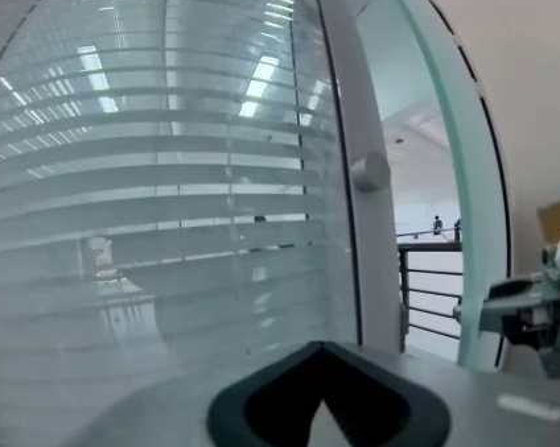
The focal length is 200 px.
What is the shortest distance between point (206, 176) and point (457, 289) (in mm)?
1490

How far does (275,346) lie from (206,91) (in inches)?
7.30

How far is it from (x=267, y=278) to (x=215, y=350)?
57 mm

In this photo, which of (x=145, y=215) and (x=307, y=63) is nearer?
(x=145, y=215)

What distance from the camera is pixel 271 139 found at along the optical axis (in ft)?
0.467

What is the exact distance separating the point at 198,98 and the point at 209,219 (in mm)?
87

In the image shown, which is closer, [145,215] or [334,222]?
[145,215]

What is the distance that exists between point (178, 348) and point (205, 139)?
133mm

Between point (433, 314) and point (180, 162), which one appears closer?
point (180, 162)

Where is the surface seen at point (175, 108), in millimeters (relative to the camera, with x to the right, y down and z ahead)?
(-72, -78, 122)

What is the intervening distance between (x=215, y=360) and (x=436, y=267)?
1532 millimetres

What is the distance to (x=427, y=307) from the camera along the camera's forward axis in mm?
1158

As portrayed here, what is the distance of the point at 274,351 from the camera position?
0.398ft

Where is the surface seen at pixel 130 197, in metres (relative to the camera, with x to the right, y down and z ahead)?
(-0.086, -0.016, 0.104)

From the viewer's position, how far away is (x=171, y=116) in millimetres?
120

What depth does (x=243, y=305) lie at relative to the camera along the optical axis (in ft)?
0.395

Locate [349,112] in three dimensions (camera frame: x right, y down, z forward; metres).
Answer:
(0.057, -0.098, 0.157)

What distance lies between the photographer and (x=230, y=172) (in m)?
0.130

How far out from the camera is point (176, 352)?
10.3cm

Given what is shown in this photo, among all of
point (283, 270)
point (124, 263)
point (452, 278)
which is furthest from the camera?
point (452, 278)

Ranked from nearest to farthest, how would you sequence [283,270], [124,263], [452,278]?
[124,263] → [283,270] → [452,278]

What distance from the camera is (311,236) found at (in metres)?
0.141

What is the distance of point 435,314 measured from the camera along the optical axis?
1.068 metres
